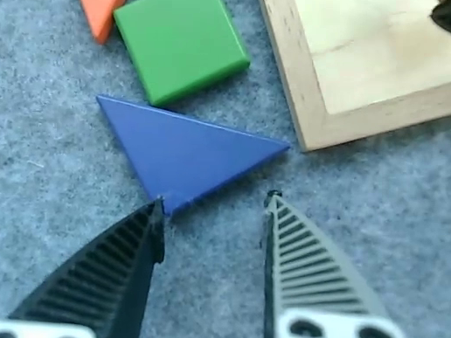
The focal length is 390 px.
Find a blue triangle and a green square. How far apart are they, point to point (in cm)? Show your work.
Blue triangle: pixel (183, 157), depth ≈ 12.4 cm
Green square: pixel (183, 42), depth ≈ 12.6 cm
Difference across the image ≈ 3.7 cm
Depth difference = 12.6 − 12.4 = 0.2 cm
Total distance = √(difference across the image² + depth difference²) = √(3.7² + 0.2²) = 3.7 cm
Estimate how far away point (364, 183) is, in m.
0.13
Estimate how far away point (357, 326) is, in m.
0.07
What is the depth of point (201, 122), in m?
0.12
